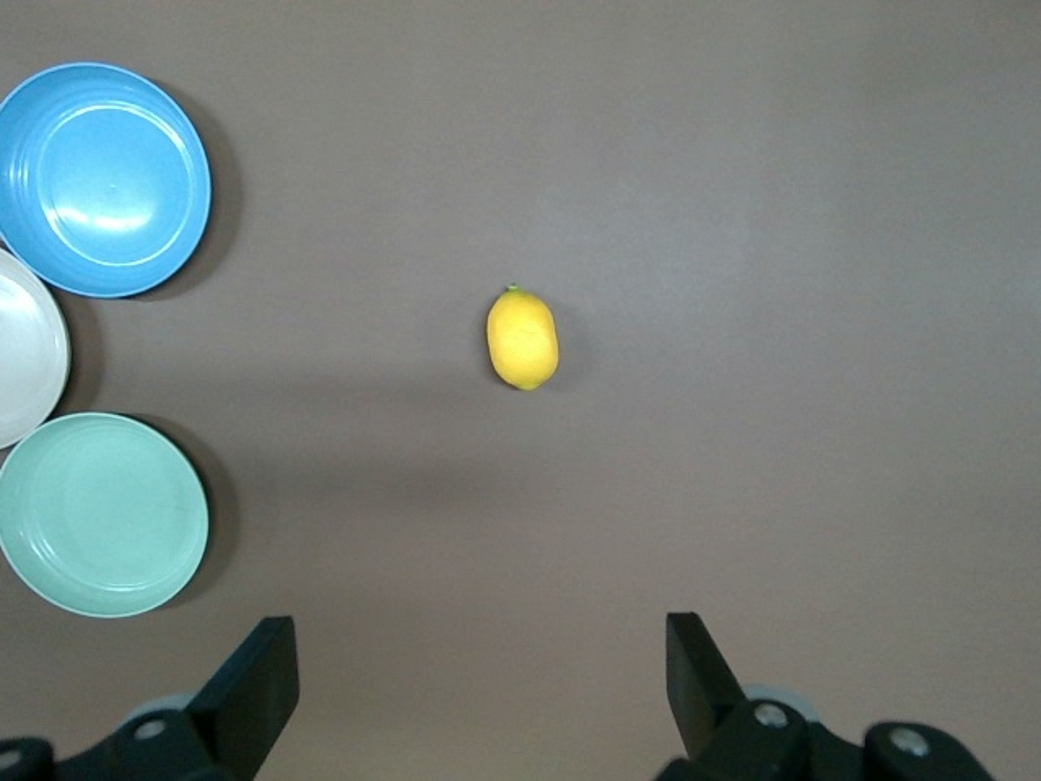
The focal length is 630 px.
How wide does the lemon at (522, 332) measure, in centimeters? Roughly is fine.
6
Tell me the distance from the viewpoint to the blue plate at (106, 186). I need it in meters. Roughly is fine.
0.56
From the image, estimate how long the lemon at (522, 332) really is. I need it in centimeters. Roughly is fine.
9
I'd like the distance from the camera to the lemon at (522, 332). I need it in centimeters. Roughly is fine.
53
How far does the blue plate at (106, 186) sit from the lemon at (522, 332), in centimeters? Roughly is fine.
40
